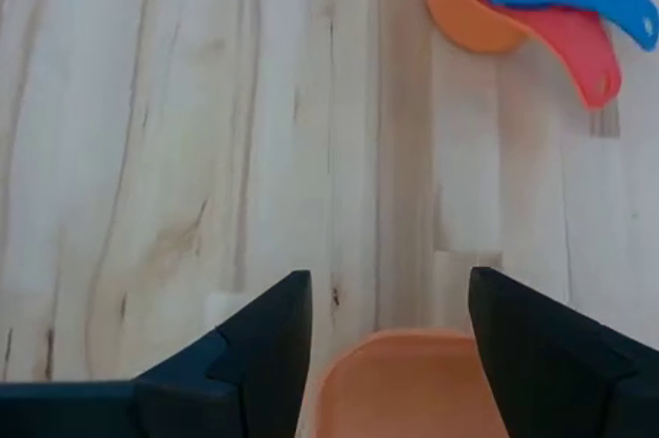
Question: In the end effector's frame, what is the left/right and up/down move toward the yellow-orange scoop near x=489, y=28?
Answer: Go 7.6 cm right and 6.1 cm up.

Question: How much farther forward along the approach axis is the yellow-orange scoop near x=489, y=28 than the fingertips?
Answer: About 21.1 cm, forward only.

